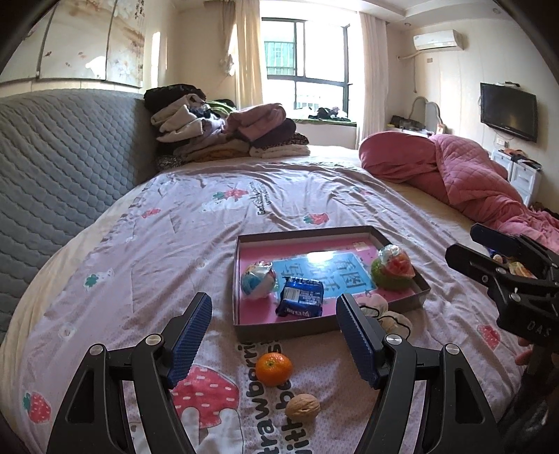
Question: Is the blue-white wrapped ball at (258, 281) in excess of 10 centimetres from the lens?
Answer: Yes.

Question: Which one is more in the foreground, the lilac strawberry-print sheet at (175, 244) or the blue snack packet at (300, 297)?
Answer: The blue snack packet.

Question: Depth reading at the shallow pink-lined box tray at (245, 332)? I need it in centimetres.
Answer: 24.7 centimetres.

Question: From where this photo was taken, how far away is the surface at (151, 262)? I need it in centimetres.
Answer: 38.7 centimetres.

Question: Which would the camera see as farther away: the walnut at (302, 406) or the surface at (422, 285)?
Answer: The surface at (422, 285).

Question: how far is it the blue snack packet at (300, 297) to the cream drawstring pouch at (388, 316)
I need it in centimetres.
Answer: 12.1 centimetres.

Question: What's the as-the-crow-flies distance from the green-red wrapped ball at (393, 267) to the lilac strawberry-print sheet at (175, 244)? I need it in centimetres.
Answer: 43.2 centimetres.

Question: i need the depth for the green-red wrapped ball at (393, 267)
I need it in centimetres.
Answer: 29.9 centimetres.

